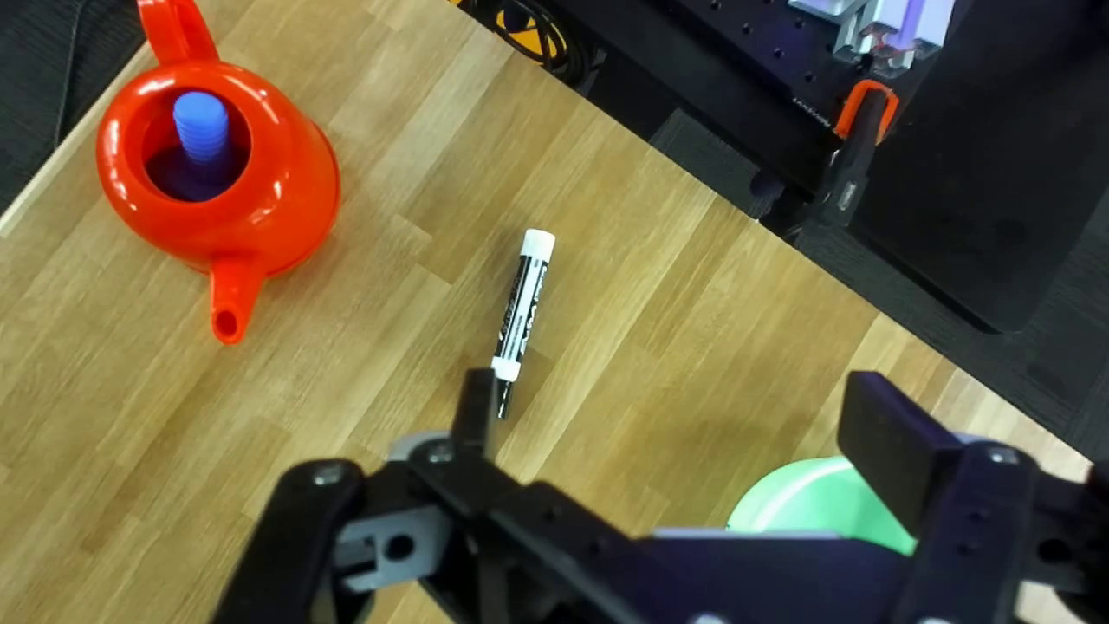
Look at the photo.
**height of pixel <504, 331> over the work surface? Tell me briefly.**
It's 0.6 in up.

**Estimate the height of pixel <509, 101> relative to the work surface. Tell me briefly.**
Its height is 0.0 in.

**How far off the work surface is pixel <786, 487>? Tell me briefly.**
It's 1.6 in up.

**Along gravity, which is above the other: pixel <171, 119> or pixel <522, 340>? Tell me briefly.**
Pixel <171, 119> is higher.

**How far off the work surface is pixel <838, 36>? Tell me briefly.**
It's 0.9 in up.

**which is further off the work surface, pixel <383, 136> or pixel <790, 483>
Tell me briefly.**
Pixel <790, 483> is higher.

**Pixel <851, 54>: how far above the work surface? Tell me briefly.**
Its height is 1.0 in.

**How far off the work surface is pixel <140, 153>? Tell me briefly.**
It's 3.0 in up.

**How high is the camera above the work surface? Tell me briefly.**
It's 15.7 in up.

